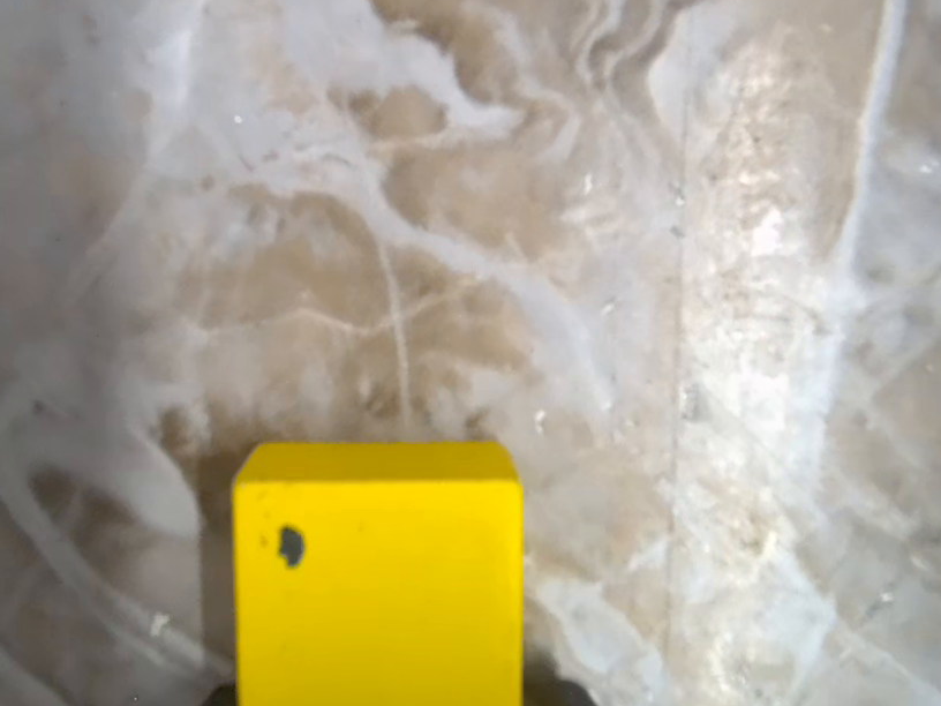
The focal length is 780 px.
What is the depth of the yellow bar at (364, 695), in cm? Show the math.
Physical span ~ 2.9 cm
Edges: (238, 695), (520, 695)
Apparent span = 520 - 238 = 282 px
Distance = focal length * physical span / apparent span = 780 * 2.9 / 282 = 8.0 cm
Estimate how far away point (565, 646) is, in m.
0.10
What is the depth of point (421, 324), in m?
0.09
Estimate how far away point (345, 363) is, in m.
0.09
